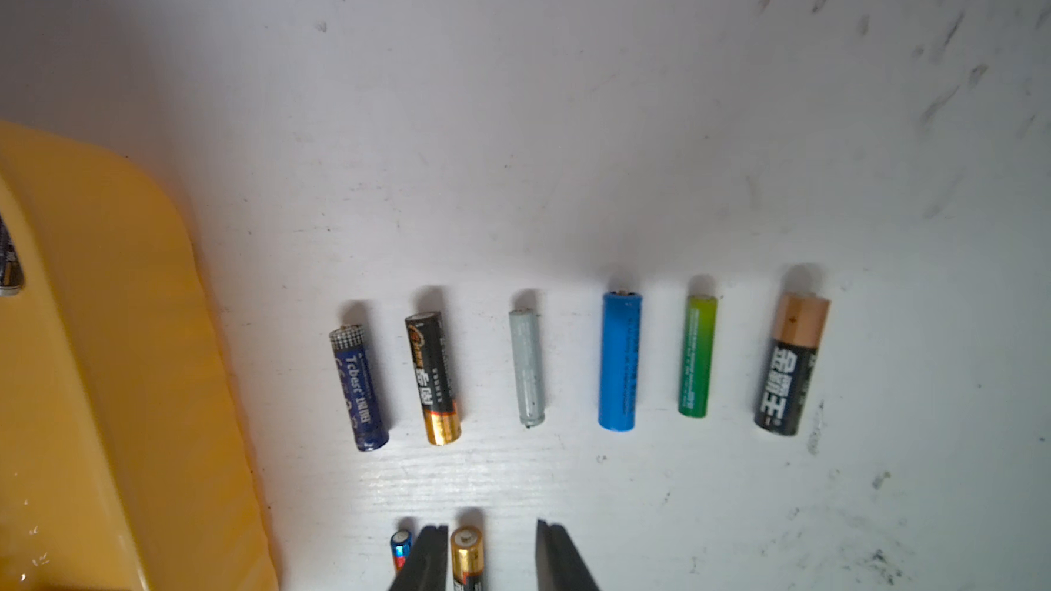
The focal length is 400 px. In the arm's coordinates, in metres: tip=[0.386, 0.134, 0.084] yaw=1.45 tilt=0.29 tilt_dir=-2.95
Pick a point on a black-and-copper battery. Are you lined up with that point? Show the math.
Black-and-copper battery: at (425, 324)
Spot straight below the gripper: (503, 417)
Offset right in the image ≈ -0.029 m
Offset up in the image ≈ 0.039 m
Image right, in the arm's axes = (cos(yaw), sin(yaw)) = (cos(1.45), sin(1.45)) = (0.121, 0.993)
Image up, in the arm's axes = (-sin(yaw), cos(yaw)) = (-0.993, 0.121)
Move = offset right * image right + offset up * image up = -0.029 * (0.121, 0.993) + 0.039 * (-0.993, 0.121) = (-0.042, -0.024) m
Target = tip + move = (0.386, 0.134) + (-0.042, -0.024) = (0.344, 0.110) m
Length of the move = sqrt((-0.042)^2 + (-0.024)^2) = 0.048 m
Lined up (within 0.02 m)? 0.048 >= 0.02, so no
